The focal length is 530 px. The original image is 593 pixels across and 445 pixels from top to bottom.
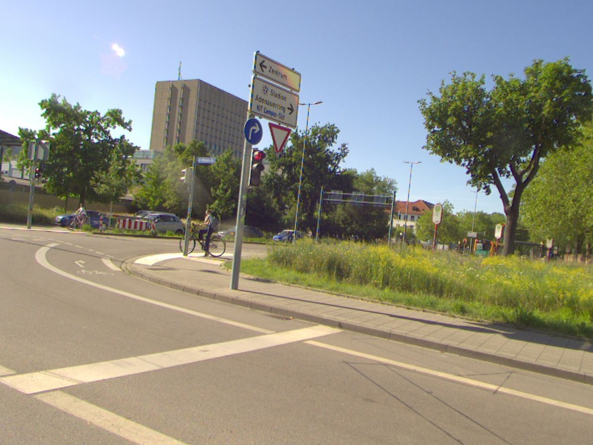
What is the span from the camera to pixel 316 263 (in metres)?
15.3

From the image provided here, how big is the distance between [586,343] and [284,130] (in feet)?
25.5

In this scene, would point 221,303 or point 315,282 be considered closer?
point 221,303

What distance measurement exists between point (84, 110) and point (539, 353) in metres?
56.5

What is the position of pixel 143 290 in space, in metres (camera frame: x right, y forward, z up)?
(-3.30, 11.32, -1.42)

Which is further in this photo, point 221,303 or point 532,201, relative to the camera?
point 532,201

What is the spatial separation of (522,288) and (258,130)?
7.35 metres

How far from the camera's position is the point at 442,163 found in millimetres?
28735

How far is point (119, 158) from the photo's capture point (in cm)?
5275

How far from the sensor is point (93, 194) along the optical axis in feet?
168

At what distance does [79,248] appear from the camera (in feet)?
59.1

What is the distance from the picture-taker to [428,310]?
38.9 ft

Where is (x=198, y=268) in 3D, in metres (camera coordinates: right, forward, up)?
(-3.01, 16.10, -1.35)

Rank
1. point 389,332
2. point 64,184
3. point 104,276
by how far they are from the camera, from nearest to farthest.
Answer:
point 389,332
point 104,276
point 64,184

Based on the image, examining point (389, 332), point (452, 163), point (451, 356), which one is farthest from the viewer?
point (452, 163)

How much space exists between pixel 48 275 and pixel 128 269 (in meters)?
3.08

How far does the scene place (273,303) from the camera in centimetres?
1078

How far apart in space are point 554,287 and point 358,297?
14.7 ft

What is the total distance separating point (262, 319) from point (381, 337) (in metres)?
2.16

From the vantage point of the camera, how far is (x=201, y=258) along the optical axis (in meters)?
19.1

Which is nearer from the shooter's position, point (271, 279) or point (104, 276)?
point (104, 276)

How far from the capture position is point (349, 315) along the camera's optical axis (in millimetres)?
10297

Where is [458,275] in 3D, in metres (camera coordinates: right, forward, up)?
(4.82, 15.65, -1.51)
